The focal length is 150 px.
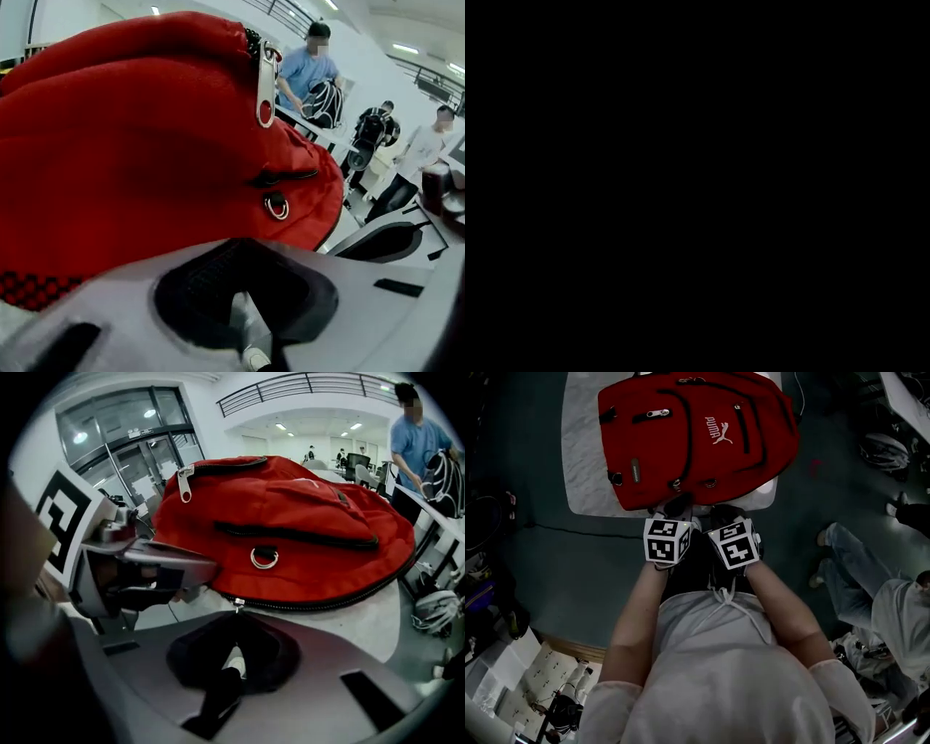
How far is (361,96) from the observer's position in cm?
212.1

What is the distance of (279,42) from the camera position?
295.2 centimetres

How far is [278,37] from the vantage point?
2.856m

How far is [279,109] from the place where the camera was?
117.0 cm

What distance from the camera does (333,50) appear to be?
2358mm
